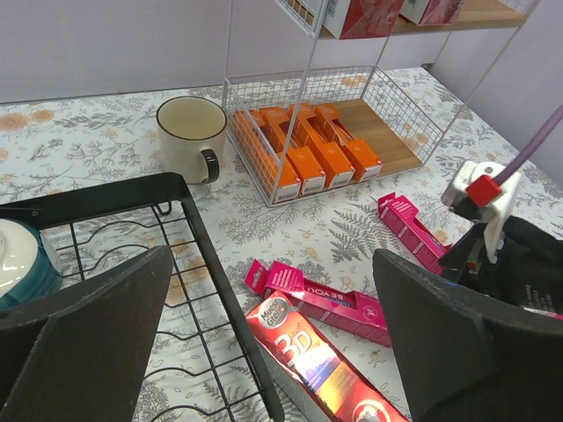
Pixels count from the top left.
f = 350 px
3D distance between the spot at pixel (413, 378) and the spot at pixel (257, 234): 351mm
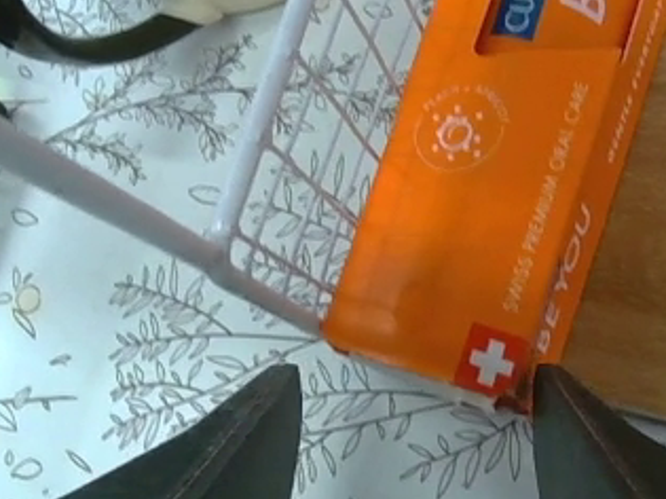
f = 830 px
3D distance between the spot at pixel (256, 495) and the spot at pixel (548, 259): 58mm
